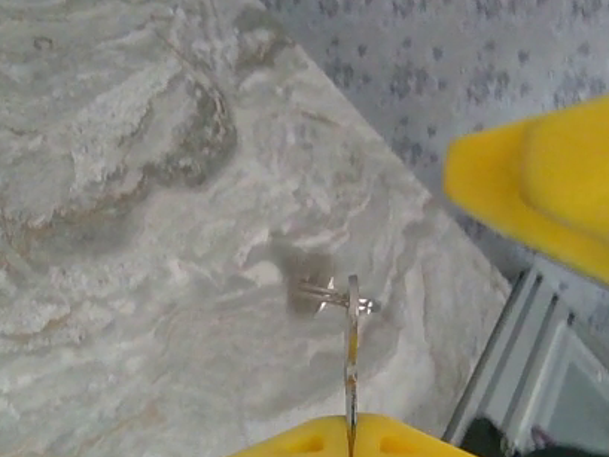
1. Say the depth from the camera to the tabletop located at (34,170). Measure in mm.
The depth is 394 millimeters.
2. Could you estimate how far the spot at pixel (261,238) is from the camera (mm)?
Roughly 469 millimeters.
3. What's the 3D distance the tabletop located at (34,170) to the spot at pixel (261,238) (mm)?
Estimated: 168 millimeters.
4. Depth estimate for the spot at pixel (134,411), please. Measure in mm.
I'd estimate 361 millimeters.
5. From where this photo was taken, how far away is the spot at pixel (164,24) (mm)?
About 513 millimeters from the camera.
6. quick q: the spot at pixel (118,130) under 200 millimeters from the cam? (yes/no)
No
